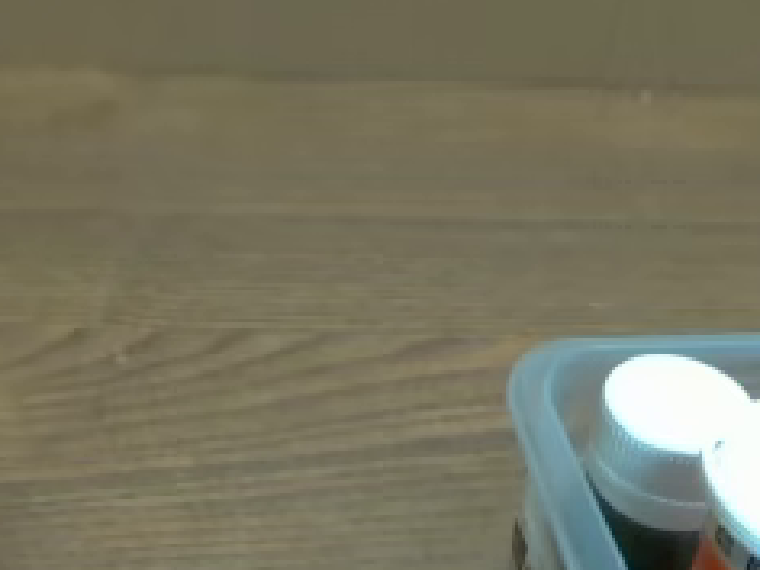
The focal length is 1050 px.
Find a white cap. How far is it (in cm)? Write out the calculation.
Pixel: (671, 394)
Edges: (630, 515), (689, 359)
Size in pixels = √((689 − 630)² + (515 − 359)²) = 167 px
True size ≈ 3.4 cm
Distance = focal length × true size ÷ size in pixels = 1050 × 3.4 ÷ 167 = 21.4 cm
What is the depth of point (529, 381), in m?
0.231
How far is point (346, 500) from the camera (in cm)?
33.1
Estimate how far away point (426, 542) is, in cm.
31.8
